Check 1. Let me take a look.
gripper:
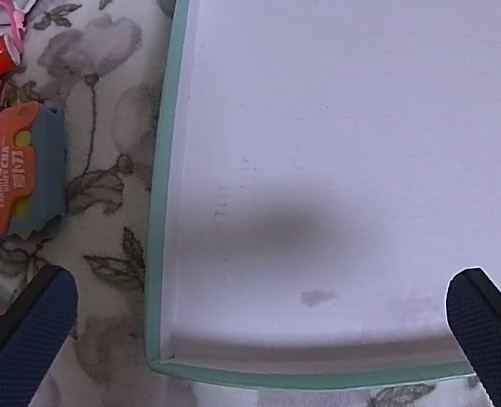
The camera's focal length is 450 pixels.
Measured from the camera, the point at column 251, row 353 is 18.2 centimetres away.
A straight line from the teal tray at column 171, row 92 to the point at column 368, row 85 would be 9.6 centimetres long.
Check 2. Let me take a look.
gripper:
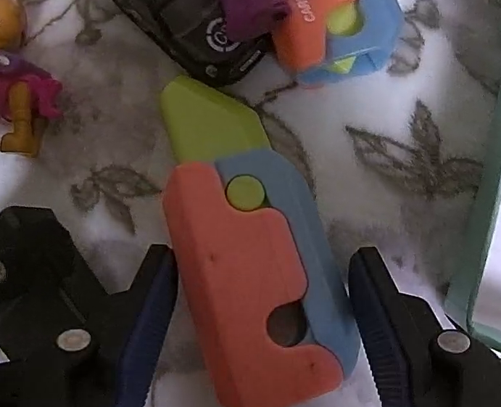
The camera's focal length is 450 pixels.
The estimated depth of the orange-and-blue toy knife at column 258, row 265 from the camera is 11.2 centimetres.
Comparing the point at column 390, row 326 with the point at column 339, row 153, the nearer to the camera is the point at column 390, row 326.
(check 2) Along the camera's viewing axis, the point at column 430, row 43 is 13.2 centimetres out.
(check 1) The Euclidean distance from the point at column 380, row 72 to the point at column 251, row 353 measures 14.7 centimetres.
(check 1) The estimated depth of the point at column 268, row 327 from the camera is 18.4 centimetres.
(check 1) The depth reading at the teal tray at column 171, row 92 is 19.4 centimetres.
